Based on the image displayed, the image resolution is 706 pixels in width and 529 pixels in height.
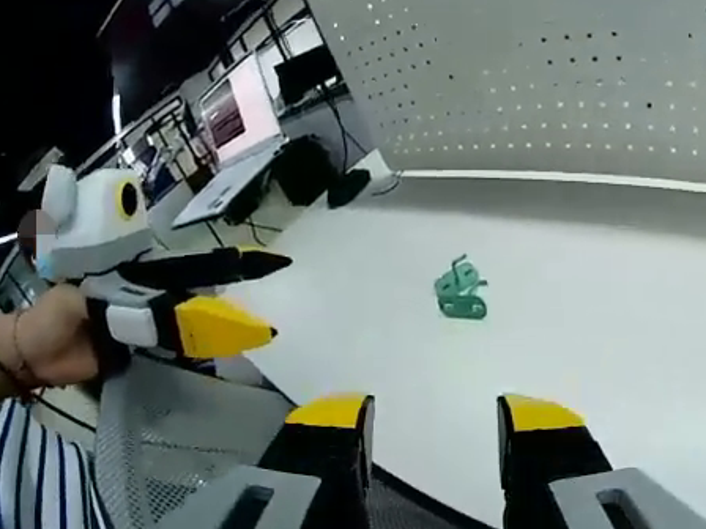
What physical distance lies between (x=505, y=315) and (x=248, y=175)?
0.608m

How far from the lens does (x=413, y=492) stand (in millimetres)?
197

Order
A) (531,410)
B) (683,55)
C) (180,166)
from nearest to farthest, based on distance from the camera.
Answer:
1. (531,410)
2. (683,55)
3. (180,166)

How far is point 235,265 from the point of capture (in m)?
0.266

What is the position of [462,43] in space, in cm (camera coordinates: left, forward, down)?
(-11.2, 30.4, -25.4)

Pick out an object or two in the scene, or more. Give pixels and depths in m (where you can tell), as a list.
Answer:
- pegboard [664, 43]: 0.145 m
- striped sleeve [2, 484]
- table [664, 326]: 0.162 m

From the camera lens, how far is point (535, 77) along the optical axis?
276mm

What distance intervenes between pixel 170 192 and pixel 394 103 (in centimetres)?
417.0

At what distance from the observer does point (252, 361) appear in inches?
15.29

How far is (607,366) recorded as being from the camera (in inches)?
6.91

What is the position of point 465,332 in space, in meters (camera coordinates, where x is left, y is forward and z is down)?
(-0.094, 0.268, 0.060)

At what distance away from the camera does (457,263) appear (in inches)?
13.17

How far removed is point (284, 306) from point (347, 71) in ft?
1.185

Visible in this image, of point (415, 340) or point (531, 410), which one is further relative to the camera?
point (415, 340)

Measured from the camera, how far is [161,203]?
3.664 m

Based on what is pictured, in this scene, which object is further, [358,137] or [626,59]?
[358,137]

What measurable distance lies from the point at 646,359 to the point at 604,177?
0.239m

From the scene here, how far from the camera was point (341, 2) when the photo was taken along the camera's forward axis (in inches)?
14.33
